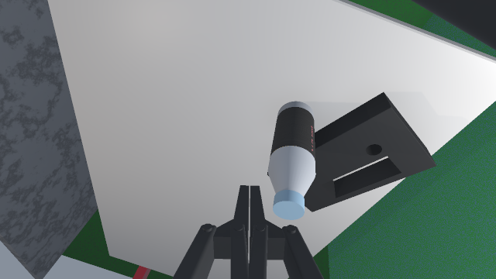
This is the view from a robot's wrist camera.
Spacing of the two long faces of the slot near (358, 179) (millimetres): 39 millimeters
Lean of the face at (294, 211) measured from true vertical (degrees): 90°
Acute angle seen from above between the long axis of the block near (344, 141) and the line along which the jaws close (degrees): 47°
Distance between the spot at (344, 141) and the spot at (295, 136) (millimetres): 85 millimeters
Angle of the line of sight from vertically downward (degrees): 41°
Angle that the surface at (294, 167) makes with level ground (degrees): 68°
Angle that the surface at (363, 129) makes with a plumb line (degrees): 90°
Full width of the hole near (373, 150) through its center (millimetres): 20 millimeters
